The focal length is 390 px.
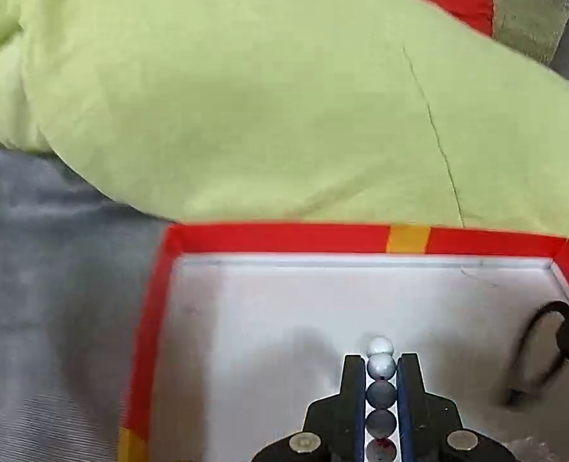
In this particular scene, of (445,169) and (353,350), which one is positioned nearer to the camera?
(353,350)

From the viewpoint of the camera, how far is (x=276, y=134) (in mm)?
222

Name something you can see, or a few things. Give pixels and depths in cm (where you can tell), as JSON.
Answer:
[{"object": "large green pillow", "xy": [247, 81], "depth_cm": 20.7}, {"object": "red box lid", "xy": [362, 236], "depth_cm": 22.4}, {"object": "band", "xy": [535, 356]}]

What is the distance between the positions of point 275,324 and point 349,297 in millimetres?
45

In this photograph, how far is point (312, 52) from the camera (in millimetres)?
204

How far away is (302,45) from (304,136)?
5.3 cm

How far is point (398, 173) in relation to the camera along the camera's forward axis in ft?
0.76

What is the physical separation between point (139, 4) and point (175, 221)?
14.3 cm

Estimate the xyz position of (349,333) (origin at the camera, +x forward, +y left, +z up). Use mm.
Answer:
(197, -33, -53)

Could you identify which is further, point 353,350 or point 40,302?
point 40,302

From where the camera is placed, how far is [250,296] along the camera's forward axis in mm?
214

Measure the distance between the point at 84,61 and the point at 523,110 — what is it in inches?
10.91

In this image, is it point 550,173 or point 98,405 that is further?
point 550,173

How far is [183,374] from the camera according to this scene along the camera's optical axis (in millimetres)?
180

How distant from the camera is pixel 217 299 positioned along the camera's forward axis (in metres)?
0.21

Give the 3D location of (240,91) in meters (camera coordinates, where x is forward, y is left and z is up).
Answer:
(0.208, 0.027, 0.077)

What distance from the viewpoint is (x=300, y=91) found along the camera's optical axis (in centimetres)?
21.1

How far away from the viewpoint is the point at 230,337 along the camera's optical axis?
195 millimetres
